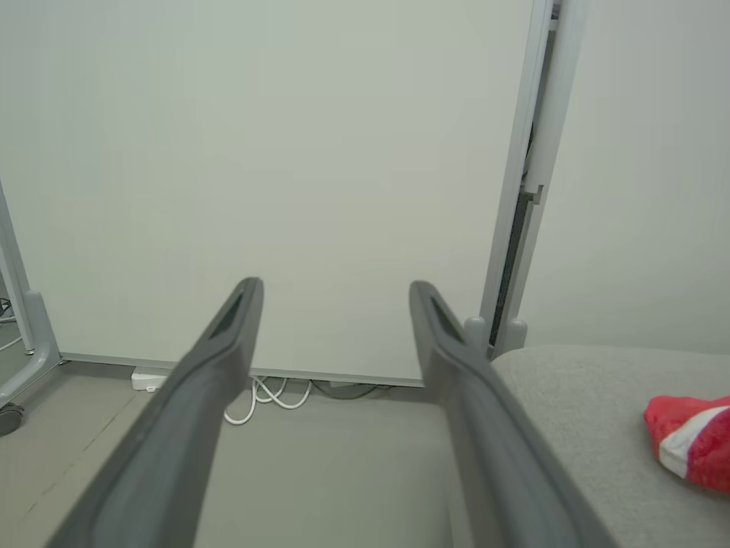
From the surface at 172,157, how far is the surface at 313,489? [inches] A rough figure will do.
26 in
From the viewpoint of this shot, is the surface at 679,240 under 60 in away? True or false?
True
From where this photo was taken, how far away is the surface at 313,489? [inches] A rough figure will do.
26 in
Need depth of the surface at 474,228 from the camera. [inches] A rough figure will do.
27 in
How far is the surface at 679,240 from the surface at 512,95? [inches] A rough figure will do.
16 in
Along the viewing direction, how far away is the surface at 401,479? [inches] A rough figure will do.
27 in
